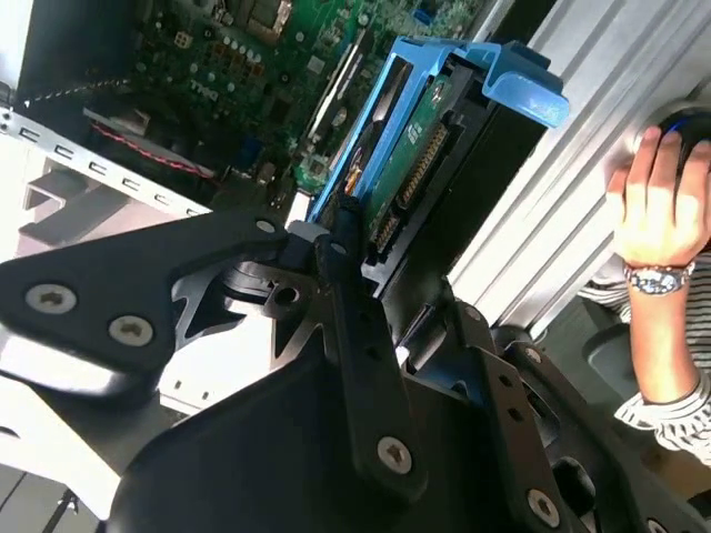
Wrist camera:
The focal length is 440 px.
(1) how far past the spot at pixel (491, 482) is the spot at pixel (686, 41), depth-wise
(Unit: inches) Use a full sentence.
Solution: The spot at pixel (686, 41) is farther from the camera than the spot at pixel (491, 482) by 12.9 in.
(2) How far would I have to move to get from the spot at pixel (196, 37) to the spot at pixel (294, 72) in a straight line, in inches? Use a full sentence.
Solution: A straight line from the spot at pixel (196, 37) to the spot at pixel (294, 72) would be 3.5 in long.
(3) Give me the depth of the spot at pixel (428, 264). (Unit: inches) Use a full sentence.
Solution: The camera's distance to the spot at pixel (428, 264) comes out to 5.0 in.
